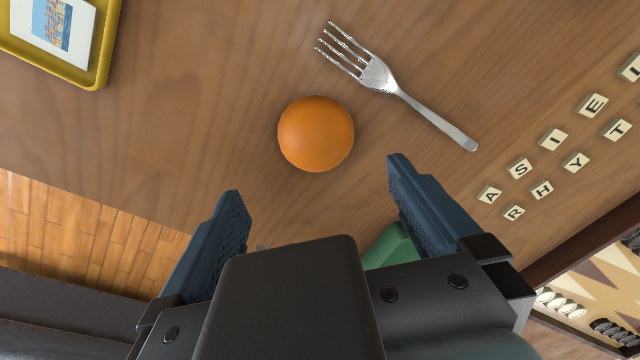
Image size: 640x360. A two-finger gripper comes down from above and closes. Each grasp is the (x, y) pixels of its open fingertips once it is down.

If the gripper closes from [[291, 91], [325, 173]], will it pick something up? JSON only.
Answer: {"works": true}

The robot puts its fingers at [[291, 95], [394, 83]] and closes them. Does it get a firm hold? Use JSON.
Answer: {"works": false, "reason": "slips"}

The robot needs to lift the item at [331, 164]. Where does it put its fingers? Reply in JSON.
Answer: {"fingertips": [[269, 139], [363, 127]]}

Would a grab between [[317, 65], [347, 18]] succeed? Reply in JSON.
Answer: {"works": true}

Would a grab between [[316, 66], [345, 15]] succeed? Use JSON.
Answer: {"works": true}

